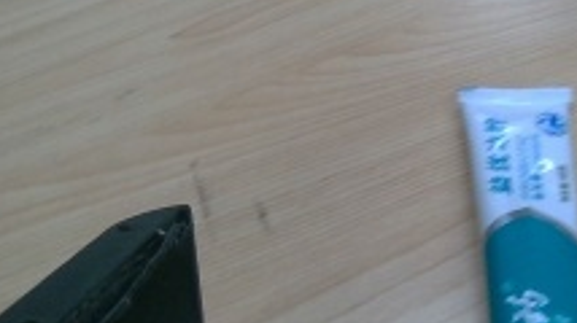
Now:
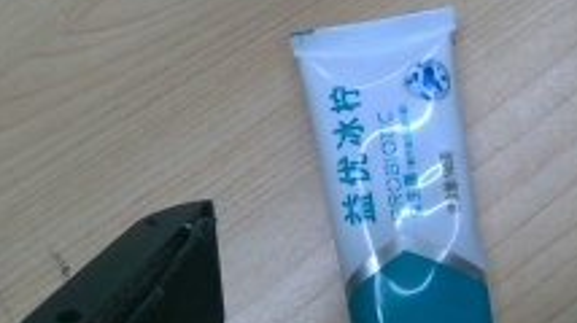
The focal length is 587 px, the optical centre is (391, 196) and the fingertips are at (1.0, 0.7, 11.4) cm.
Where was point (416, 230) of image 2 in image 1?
[538, 206]
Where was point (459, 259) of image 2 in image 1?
[566, 230]
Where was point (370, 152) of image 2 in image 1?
[510, 155]
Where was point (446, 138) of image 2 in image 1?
[562, 157]
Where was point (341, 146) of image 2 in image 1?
[490, 149]
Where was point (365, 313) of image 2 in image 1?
[499, 246]
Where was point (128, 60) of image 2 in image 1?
[337, 94]
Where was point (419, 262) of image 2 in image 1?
[538, 224]
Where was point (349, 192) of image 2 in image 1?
[493, 175]
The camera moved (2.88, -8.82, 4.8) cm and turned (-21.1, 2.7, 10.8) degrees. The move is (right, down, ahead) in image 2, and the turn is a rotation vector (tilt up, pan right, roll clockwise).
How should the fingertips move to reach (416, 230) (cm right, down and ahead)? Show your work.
Same point in image 1: (538, 206)
Lens distortion: small
Without the rotation = (538, 206) rotated by (21.1, -2.7, -10.8) degrees = (496, -45)
Disparity in y = -45 - 230 = -275 px
Pixels from centre = -45 - 196 = -241 px
Depth = (focal length * move down - pixels from centre * move ahead) / disparity = (587 * (-8.82) - (-241) * 4.8) / (-275) = (-5177.34 - (-1156.8)) / (-275) = -4020.54 / (-275) = 14.6 cm
Right of the camera = (x - centre x) * depth / focal length = (416 - 391) * 14.6 / 587 = 0.6 cm
Down from the camera = (y - centre y) * depth / focal length = (230 - 196) * 14.6 / 587 = 0.8 cm
From the fingertips = (right, down, depth) - fingertips = (0.6, 0.8, 14.6) - (1.0, 0.7, 11.4) = (-0.4, 0.1, 3.2) cm
If I closed now, would that point be between the fingertips? no
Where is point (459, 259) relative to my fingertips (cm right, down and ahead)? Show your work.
Same point in image 1: (566, 230)
Lens distortion: small
Without the rotation = (566, 230) rotated by (21.1, -2.7, -10.8) degrees = (528, -23)
Disparity in y = -23 - 259 = -282 px
Pixels from centre = -23 - 196 = -219 px
Depth = (focal length * move down - pixels from centre * move ahead) / disparity = (587 * (-8.82) - (-219) * 4.8) / (-282) = (-5177.34 - (-1051.2)) / (-282) = -4126.14 / (-282) = 14.6 cm
Right of the camera = (x - centre x) * depth / focal length = (459 - 391) * 14.6 / 587 = 1.7 cm
Down from the camera = (y - centre y) * depth / focal length = (259 - 196) * 14.6 / 587 = 1.6 cm
From the fingertips = (right, down, depth) - fingertips = (1.7, 1.6, 14.6) - (1.0, 0.7, 11.4) = (0.7, 0.9, 3.2) cm
If I closed now, would that point be between the fingertips? no
